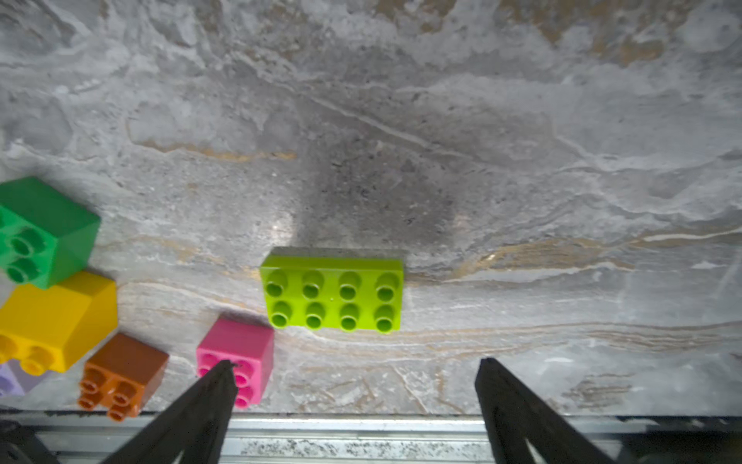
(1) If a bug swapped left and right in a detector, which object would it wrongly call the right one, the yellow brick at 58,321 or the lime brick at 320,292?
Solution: The yellow brick
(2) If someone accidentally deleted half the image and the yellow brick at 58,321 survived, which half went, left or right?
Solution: Right
